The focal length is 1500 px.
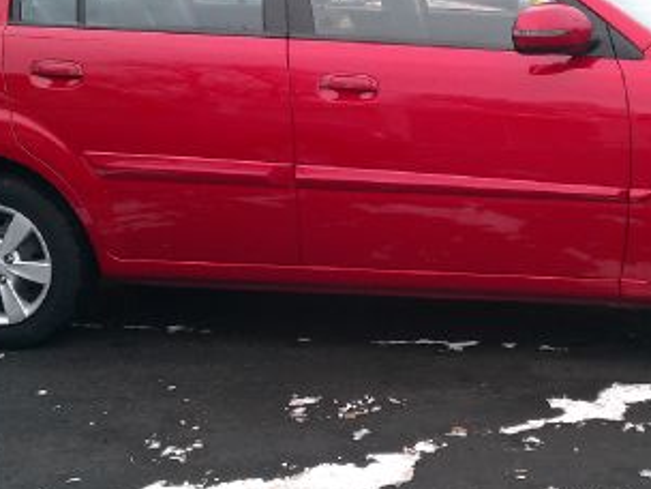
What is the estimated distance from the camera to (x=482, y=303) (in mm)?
6242

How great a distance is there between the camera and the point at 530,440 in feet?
15.5

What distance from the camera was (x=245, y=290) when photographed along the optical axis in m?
6.18

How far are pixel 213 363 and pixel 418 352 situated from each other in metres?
0.77

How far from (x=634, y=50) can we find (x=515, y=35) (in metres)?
0.42

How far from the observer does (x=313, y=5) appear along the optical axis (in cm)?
543

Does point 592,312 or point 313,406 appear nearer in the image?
point 313,406

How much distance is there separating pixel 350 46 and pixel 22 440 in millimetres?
1757

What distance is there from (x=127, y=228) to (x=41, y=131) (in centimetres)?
48

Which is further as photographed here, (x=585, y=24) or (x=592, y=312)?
(x=592, y=312)

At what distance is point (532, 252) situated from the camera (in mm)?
5209

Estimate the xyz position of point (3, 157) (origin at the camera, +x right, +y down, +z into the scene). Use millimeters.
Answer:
(-1212, -328, 5727)

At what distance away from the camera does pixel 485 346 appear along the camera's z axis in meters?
5.67

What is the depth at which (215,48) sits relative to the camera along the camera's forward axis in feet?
17.9

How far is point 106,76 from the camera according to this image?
5.55m

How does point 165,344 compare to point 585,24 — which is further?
point 165,344

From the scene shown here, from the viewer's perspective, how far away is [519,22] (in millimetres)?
5064

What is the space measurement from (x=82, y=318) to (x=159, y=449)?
5.26 ft

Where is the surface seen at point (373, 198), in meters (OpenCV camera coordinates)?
(0.17, -0.16, 5.31)

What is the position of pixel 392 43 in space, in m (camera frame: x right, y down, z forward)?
(0.24, -0.71, 5.31)

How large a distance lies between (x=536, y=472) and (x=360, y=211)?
1.27m
